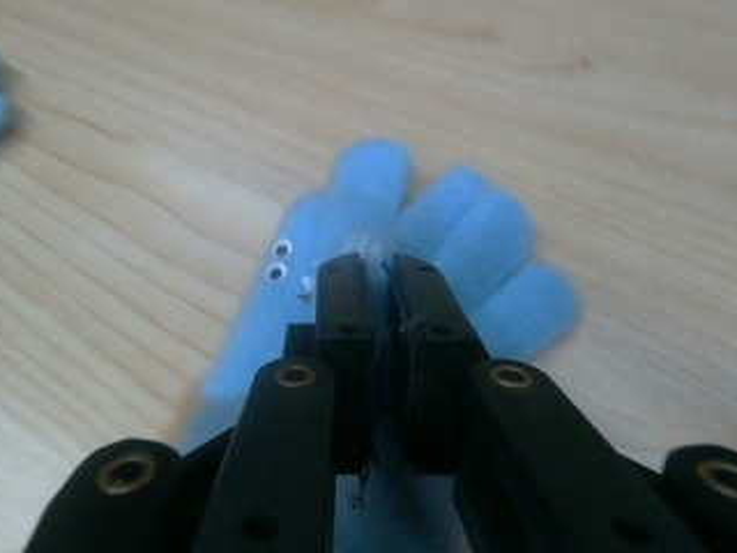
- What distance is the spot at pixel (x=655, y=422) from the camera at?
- roughly 4.8 in
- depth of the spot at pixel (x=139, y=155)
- roughly 6.1 in
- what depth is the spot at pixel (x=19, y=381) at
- roughly 4.8 in
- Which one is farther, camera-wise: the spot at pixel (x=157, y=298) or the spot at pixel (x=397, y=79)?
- the spot at pixel (x=397, y=79)
